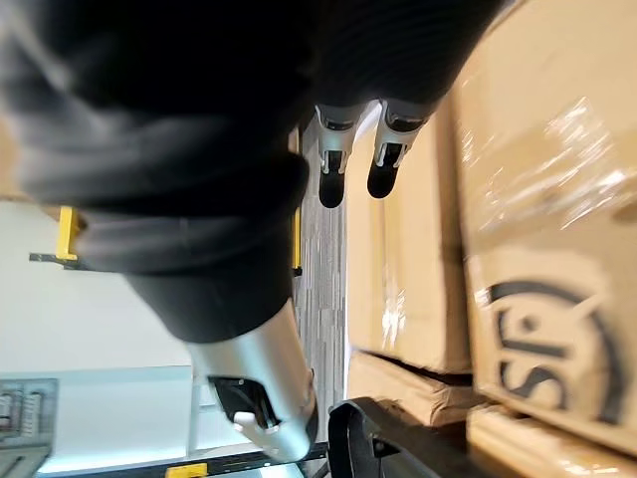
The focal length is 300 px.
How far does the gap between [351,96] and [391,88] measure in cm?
1.1

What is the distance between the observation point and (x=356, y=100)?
85mm

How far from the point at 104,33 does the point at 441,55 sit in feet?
0.235

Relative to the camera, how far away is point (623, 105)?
5.11 inches

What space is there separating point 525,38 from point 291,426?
9.82 inches

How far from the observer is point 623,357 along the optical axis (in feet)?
0.418

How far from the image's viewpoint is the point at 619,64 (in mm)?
131

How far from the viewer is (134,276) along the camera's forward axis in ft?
0.217

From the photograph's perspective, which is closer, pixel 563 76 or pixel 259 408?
pixel 259 408

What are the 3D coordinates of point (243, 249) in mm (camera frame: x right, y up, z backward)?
(-14, 0, -65)

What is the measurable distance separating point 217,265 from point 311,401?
82mm

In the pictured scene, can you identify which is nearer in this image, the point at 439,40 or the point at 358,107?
the point at 439,40

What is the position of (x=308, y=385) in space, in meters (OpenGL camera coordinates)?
(-0.001, -0.053, -0.118)

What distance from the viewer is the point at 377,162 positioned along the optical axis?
0.158 metres

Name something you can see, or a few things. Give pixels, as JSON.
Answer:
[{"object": "taped box", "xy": [543, 228]}]

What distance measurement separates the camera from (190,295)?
71 millimetres

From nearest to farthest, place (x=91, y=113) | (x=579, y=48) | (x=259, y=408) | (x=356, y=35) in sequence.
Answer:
(x=91, y=113)
(x=356, y=35)
(x=259, y=408)
(x=579, y=48)

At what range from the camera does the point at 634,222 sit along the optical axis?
0.127 metres
